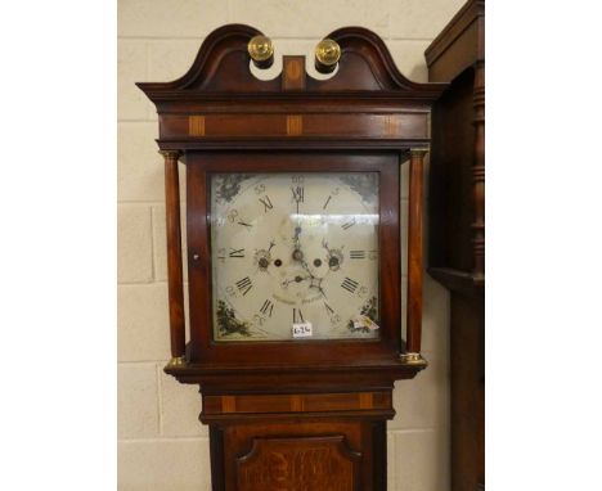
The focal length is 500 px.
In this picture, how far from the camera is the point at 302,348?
978 mm, roughly.

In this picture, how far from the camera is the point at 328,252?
990 mm, roughly.

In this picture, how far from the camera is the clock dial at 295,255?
986 mm, roughly.

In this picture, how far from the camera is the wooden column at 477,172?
936 mm, roughly.

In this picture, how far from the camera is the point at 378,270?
986 mm, roughly.

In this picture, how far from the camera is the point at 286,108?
941 mm, roughly.

